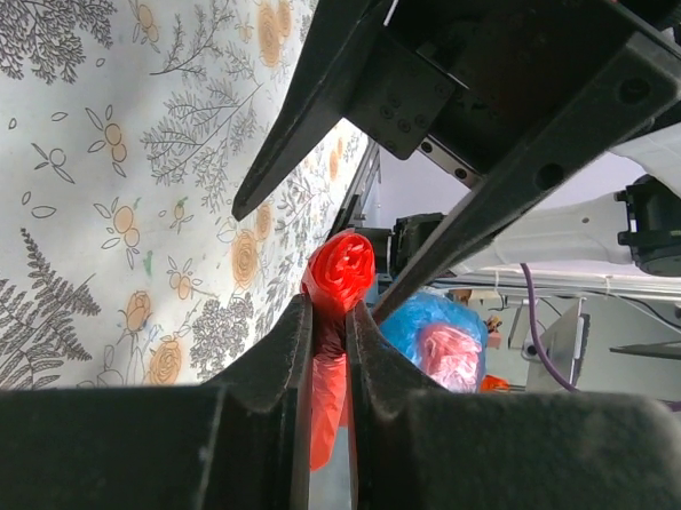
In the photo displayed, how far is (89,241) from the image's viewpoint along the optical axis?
17.9 cm

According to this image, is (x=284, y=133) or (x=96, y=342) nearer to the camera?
(x=284, y=133)

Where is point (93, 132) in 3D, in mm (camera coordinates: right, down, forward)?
(-100, -50, 177)

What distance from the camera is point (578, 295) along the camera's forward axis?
86.6 cm

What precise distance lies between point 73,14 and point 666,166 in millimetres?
357

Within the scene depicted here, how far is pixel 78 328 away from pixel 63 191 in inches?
2.13

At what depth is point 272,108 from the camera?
1.171ft

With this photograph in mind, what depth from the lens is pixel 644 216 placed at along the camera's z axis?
42.3cm

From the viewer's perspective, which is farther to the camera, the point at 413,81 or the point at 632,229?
the point at 632,229

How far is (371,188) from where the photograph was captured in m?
0.819

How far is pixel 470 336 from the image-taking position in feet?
2.809

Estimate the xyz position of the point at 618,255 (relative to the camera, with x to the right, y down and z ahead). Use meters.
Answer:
(0.272, 0.001, 0.438)

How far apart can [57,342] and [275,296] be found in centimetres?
22.3

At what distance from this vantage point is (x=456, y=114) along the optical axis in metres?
0.194

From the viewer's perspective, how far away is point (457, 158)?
20.3cm

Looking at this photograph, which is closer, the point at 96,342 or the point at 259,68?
the point at 96,342

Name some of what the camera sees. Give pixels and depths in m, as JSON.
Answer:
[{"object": "trash bags", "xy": [341, 268], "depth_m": 0.136}]

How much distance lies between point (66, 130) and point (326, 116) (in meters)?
0.099
